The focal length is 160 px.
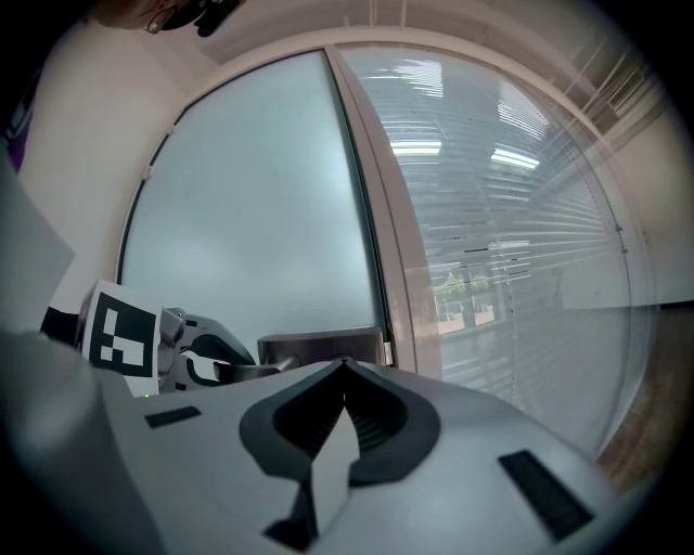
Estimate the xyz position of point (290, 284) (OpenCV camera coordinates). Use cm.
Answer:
(-8.7, 1.2, 23.8)

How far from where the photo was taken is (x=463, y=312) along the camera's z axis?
0.212 m

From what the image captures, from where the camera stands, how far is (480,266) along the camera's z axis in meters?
0.217

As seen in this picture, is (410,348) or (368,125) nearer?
(410,348)

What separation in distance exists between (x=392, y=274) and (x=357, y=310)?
6.9 cm

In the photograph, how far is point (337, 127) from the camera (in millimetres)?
270

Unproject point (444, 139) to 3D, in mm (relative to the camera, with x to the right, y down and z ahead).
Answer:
(196, -282, 248)

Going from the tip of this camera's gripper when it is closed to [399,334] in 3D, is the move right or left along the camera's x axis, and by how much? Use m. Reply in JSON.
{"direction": "right", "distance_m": 0.070}

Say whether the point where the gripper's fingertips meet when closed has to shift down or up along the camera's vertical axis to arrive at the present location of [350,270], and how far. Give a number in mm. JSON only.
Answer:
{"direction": "up", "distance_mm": 62}

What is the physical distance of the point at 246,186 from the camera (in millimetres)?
268

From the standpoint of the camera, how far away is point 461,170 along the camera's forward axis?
23.8 cm

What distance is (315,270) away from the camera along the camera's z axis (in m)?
0.237

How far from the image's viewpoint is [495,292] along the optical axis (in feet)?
0.695

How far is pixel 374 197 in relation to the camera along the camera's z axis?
0.220 m

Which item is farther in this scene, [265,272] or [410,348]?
[265,272]

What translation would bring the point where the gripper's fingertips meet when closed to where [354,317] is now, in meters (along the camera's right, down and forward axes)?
(0.015, 0.003, 0.118)

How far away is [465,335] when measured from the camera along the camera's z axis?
209 mm

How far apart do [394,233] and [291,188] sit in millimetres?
195

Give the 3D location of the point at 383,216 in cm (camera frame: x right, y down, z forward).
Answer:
(4.8, -8.3, 21.4)

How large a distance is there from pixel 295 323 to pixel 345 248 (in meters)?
0.133

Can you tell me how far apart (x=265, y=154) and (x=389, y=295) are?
0.366 m

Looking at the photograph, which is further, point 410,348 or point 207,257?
point 207,257

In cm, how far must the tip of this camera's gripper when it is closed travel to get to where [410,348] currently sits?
12.2

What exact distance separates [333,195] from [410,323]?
222 millimetres

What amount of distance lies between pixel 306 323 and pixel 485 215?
347 mm
